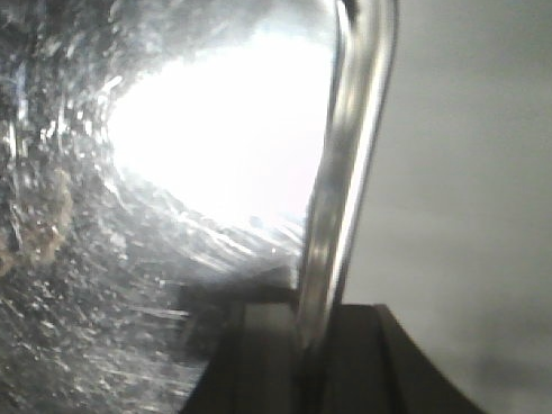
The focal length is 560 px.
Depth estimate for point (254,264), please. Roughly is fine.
It's roughly 6 inches from the lens.
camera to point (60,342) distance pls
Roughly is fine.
The camera is 6 inches from point (60,342).
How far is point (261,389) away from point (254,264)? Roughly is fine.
About 2 inches, straight-line.
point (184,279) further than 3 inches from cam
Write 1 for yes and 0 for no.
1
